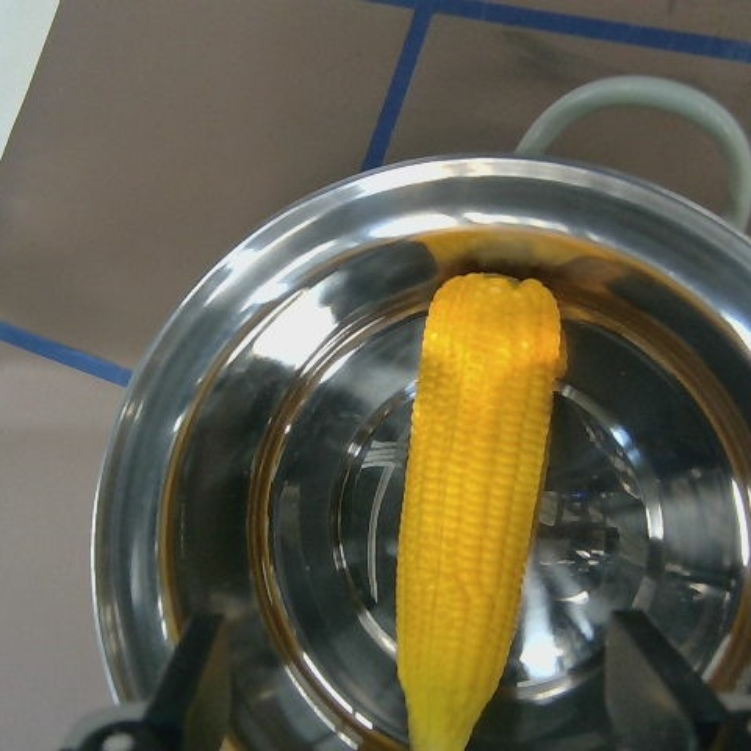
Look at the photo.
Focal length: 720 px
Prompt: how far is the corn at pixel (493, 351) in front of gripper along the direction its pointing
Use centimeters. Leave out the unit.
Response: 8.6

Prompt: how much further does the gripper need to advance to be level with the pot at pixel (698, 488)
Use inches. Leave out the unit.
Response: 3.5

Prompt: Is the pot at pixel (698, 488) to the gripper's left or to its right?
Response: right

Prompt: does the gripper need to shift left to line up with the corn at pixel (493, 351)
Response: No.

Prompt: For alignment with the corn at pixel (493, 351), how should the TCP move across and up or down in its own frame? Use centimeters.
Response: 3.3 right / 5.8 up

